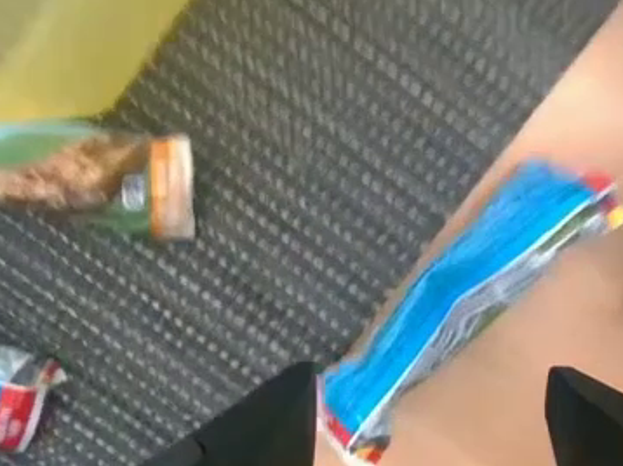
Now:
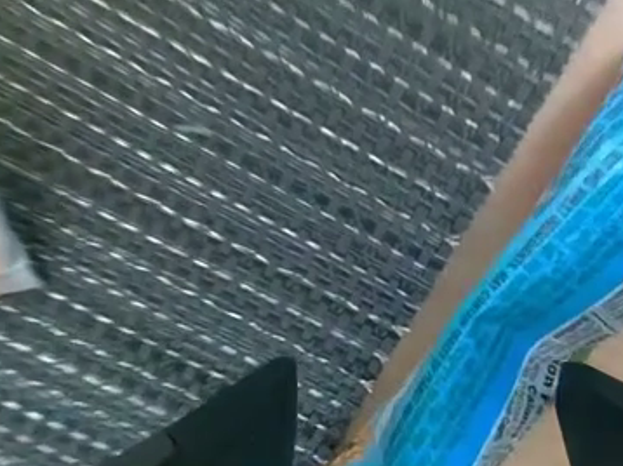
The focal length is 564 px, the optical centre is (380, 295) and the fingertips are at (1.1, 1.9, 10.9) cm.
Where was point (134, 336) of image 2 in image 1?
[236, 275]
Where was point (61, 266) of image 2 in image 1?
[207, 229]
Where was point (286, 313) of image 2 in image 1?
[325, 275]
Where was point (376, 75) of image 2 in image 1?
[395, 156]
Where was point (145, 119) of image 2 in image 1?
[271, 159]
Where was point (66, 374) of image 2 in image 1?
[192, 291]
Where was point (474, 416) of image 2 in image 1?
[417, 331]
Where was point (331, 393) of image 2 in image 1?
[343, 326]
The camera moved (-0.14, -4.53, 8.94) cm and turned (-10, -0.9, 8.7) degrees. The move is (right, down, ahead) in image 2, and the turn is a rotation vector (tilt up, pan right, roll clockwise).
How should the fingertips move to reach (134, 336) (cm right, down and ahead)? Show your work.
Match in image 1: (236, 275)
Lens distortion: small
With the camera's turn undone = (236, 275) rotated by (10, 0.9, -8.7) degrees = (234, 197)
Parallax in y = 197 − 336 = -139 px
Pixels from centre = 197 − 295 = -98 px
Depth = (focal length × move down − pixels from centre × move ahead) ÷ parallax = (564 × (-4.53) − (-98) × 8.94) ÷ (-139) = (-2554.92 − (-876.12)) ÷ (-139) = -1678.8 ÷ (-139) = 12.1 cm
Right of the camera = (x − centre x) × depth ÷ focal length = (134 − 380) × 12.1 ÷ 564 = -5.3 cm
Down from the camera = (y − centre y) × depth ÷ focal length = (336 − 295) × 12.1 ÷ 564 = 0.9 cm
Offset = (right, down, depth) − fingertips = (-5.3, 0.9, 12.1) − (1.1, 1.9, 10.9) = (-6.4, -1.0, 1.2) cm
Would the fingertips close on that exact spot? no
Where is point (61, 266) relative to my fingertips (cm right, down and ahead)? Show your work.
Match in image 1: (207, 229)
Lens distortion: small
With the camera's turn undone = (207, 229) rotated by (10, 0.9, -8.7) degrees = (195, 155)
Parallax in x = 195 − 61 = 134 px
Pixels from centre = 195 − 380 = -185 px
Depth = (focal length × move right − pixels from centre × move ahead) ÷ parallax = (564 × (-0.14) − (-185) × 8.94) ÷ 134 = (-78.96 − (-1653.9)) ÷ 134 = 1574.94 ÷ 134 = 11.8 cm
Right of the camera = (x − centre x) × depth ÷ focal length = (61 − 380) × 11.8 ÷ 564 = -6.7 cm
Down from the camera = (y − centre y) × depth ÷ focal length = (266 − 295) × 11.8 ÷ 564 = -0.6 cm
Offset = (right, down, depth) − fingertips = (-6.7, -0.6, 11.8) − (1.1, 1.9, 10.9) = (-7.8, -2.5, 0.9) cm
Would the fingertips close on that exact spot? no
